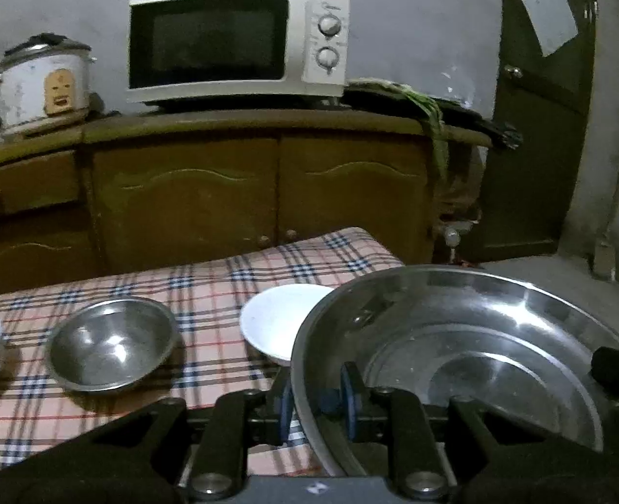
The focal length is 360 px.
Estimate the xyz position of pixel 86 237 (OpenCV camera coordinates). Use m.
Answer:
(-0.471, -0.043, 0.663)

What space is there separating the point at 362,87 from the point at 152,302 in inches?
29.18

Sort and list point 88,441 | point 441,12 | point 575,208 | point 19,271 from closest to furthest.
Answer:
point 88,441 < point 19,271 < point 441,12 < point 575,208

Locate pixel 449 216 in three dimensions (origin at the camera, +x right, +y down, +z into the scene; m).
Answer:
(0.419, -0.112, 1.037)

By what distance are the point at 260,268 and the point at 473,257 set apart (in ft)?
4.544

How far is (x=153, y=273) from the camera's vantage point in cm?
58.7

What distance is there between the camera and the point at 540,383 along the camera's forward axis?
18.2cm

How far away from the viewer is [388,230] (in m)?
0.841

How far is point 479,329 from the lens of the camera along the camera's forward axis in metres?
0.220

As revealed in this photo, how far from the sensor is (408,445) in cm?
7.0

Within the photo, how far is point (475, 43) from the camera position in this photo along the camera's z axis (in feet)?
3.843

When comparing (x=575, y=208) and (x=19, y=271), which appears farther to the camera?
(x=575, y=208)

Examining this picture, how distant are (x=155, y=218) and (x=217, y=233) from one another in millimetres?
134

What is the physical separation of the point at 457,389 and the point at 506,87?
158.5 cm

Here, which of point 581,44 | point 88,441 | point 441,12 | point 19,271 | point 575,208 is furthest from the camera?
point 575,208

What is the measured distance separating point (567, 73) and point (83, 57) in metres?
2.101

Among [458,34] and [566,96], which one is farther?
[566,96]

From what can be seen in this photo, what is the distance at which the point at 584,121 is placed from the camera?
1559 mm

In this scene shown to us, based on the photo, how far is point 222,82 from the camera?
68.2 cm

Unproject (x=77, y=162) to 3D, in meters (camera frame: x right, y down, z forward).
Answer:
(-0.448, -0.186, 0.586)

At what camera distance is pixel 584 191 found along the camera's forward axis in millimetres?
1729

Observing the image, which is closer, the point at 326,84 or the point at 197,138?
the point at 197,138

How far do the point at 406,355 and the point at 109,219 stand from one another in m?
0.666
